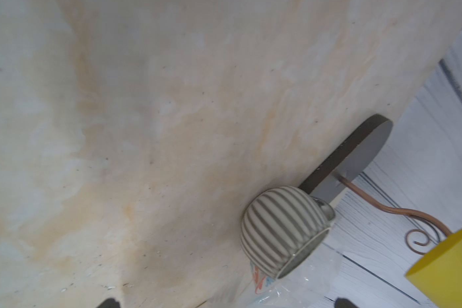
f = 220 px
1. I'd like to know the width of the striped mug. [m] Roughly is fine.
0.10 meters
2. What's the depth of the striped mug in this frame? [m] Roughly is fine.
0.23 meters
